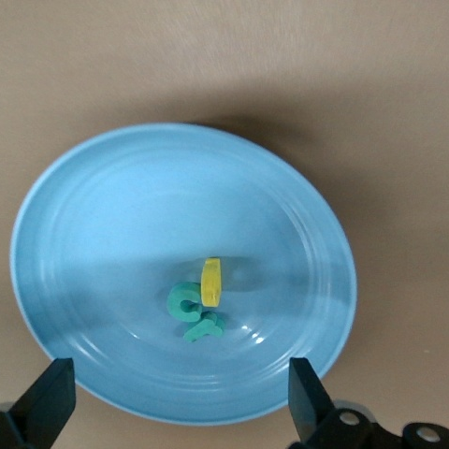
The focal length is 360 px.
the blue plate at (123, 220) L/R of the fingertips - Left.
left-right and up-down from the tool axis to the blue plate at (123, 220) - Left by 1.5 inches; up by 2.5 inches.
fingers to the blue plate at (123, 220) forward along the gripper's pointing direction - 2.0 inches.
